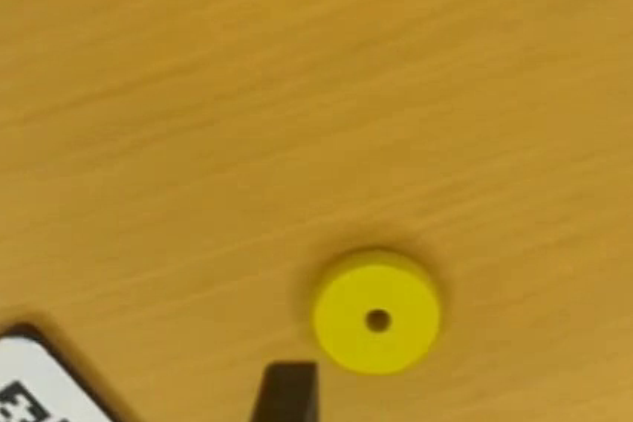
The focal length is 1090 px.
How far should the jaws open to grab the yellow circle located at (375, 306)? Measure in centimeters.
3.6 centimeters
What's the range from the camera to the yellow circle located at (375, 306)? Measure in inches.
12.1 inches
